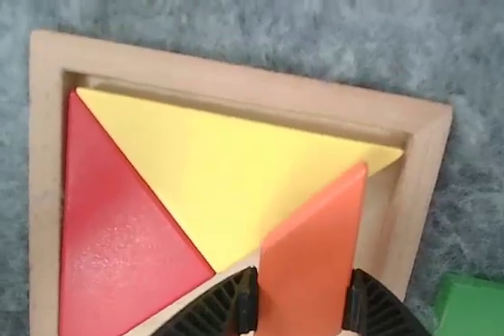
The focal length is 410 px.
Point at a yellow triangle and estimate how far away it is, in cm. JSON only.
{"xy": [224, 163], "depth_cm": 12.9}
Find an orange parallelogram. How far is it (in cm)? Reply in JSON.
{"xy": [307, 272], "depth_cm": 11.7}
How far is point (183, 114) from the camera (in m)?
0.125
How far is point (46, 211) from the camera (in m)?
0.136
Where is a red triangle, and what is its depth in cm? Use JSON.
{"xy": [112, 236], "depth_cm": 13.8}
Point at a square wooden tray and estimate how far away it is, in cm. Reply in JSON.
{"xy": [235, 79], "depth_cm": 12.1}
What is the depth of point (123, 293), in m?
0.144
